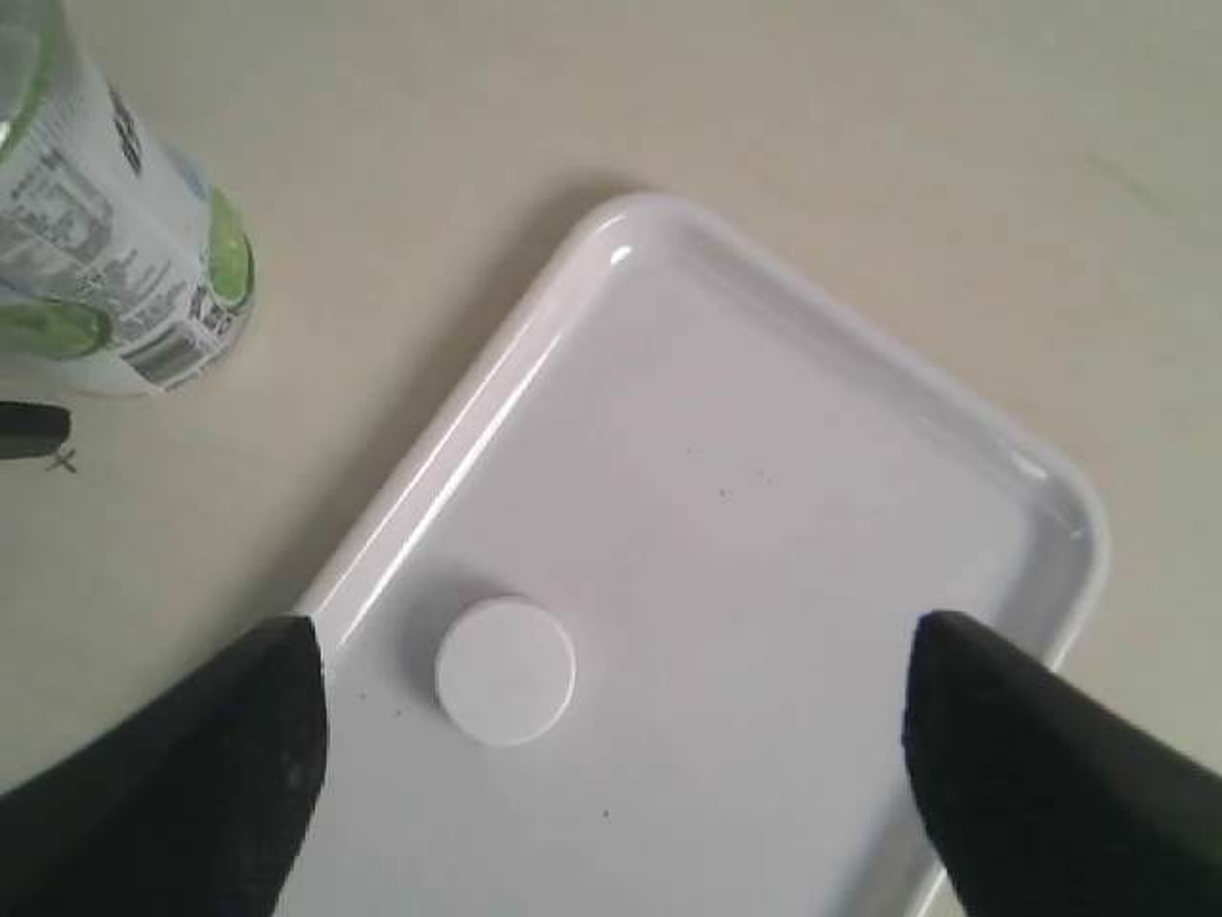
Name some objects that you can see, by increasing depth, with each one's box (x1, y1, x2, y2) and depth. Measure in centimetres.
- green and white can: [0, 0, 254, 395], 20.8 cm
- white round cap: [435, 598, 577, 747], 26.7 cm
- white plastic tray: [281, 195, 1107, 917], 28.9 cm

